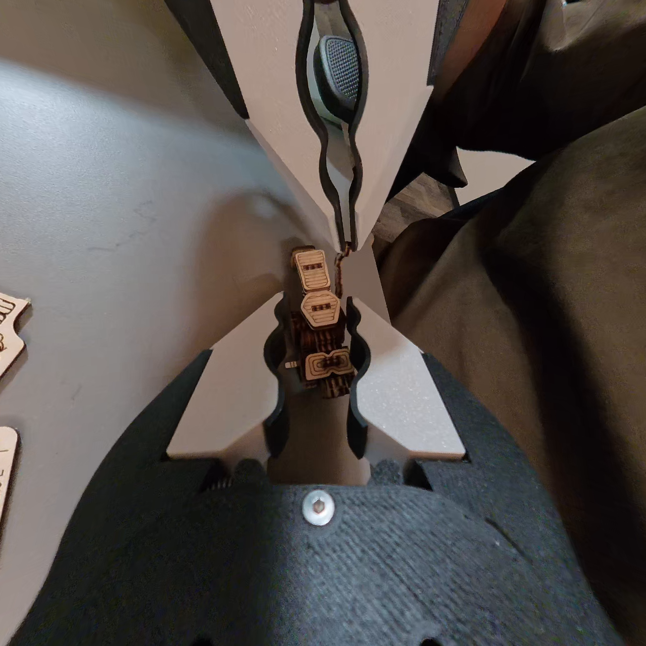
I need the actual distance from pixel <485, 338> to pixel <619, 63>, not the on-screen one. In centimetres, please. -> A straight line from pixel <485, 338> to pixel <619, 63> would be 22.5 centimeters long.
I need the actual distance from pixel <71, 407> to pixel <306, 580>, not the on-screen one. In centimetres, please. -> A straight line from pixel <71, 407> to pixel <306, 580> would be 9.9 centimeters long.
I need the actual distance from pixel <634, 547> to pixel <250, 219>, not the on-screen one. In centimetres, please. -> A straight line from pixel <634, 547> to pixel <250, 219> would be 30.0 centimeters long.
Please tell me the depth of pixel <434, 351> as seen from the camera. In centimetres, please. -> The camera sees pixel <434, 351> at a depth of 23.1 centimeters.
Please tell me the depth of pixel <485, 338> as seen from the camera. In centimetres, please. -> The z-distance from the camera to pixel <485, 338> is 22.8 centimeters.
